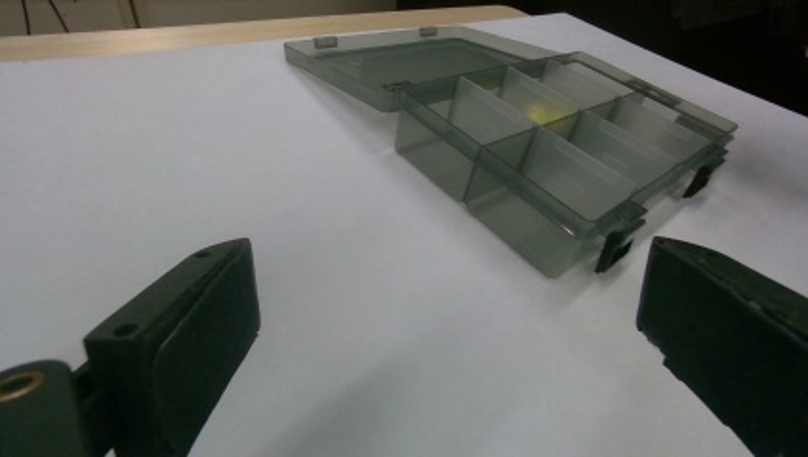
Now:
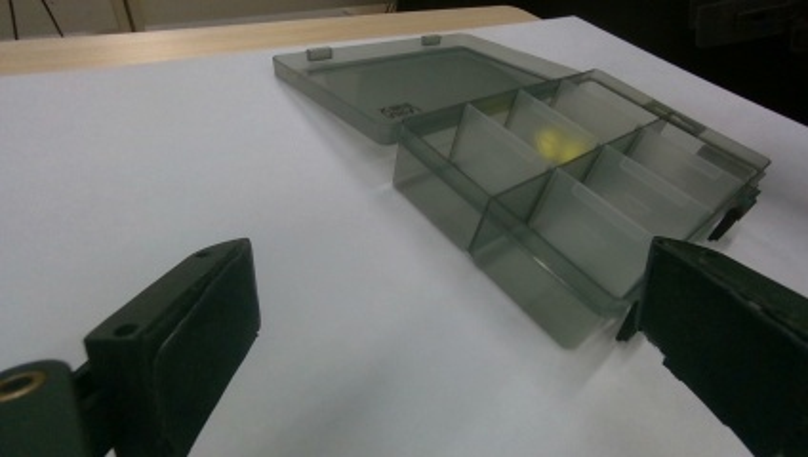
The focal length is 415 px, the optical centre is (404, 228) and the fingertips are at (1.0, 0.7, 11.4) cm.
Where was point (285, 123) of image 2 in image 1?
[296, 99]
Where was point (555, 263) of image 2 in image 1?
[538, 196]
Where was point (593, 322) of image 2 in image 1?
[571, 246]
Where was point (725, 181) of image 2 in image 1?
[695, 142]
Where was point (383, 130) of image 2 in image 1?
[386, 100]
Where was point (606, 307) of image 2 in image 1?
[582, 230]
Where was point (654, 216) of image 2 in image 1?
[631, 171]
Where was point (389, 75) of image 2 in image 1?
[390, 60]
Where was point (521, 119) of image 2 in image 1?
[511, 93]
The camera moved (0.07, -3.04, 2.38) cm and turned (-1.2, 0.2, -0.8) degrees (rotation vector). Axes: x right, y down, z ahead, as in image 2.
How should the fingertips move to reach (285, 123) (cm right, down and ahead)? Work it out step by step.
Match in image 1: (296, 99)
Lens distortion: small
Corrected for the turn = (296, 99) rotated by (1.2, -0.2, 0.8) degrees = (296, 88)
Shift in y = 88 - 123 = -35 px
Pixels from centre = 88 - 228 = -140 px
Depth = (focal length × move down - pixels from centre × move ahead) / shift = (415 × (-3.04) - (-140) × 2.38) / (-35) = (-1261.6 - (-333.2)) / (-35) = -928.4 / (-35) = 26.5 cm
Right of the camera = (x - centre x) × depth / focal length = (285 - 404) × 26.5 / 415 = -7.6 cm
Down from the camera = (y - centre y) × depth / focal length = (123 - 228) × 26.5 / 415 = -6.7 cm
From the fingertips = (right, down, depth) - fingertips = (-7.6, -6.7, 26.5) - (1.0, 0.7, 11.4) = (-8.6, -7.4, 15.1) cm
Would the fingertips close on that exact spot? no
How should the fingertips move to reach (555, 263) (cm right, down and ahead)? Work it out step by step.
Match in image 1: (538, 196)
Lens distortion: small
Corrected for the turn = (538, 196) rotated by (1.2, -0.2, 0.8) degrees = (537, 189)
Shift in y = 189 - 263 = -74 px
Pixels from centre = 189 - 228 = -39 px
Depth = (focal length × move down - pixels from centre × move ahead) / shift = (415 × (-3.04) - (-39) × 2.38) / (-74) = (-1261.6 - (-92.82)) / (-74) = -1168.78 / (-74) = 15.8 cm
Right of the camera = (x - centre x) × depth / focal length = (555 - 404) × 15.8 / 415 = 5.7 cm
Down from the camera = (y - centre y) × depth / focal length = (263 - 228) × 15.8 / 415 = 1.3 cm
From the fingertips = (right, down, depth) - fingertips = (5.7, 1.3, 15.8) - (1.0, 0.7, 11.4) = (4.7, 0.6, 4.4) cm
Would the fingertips close on that exact spot? no
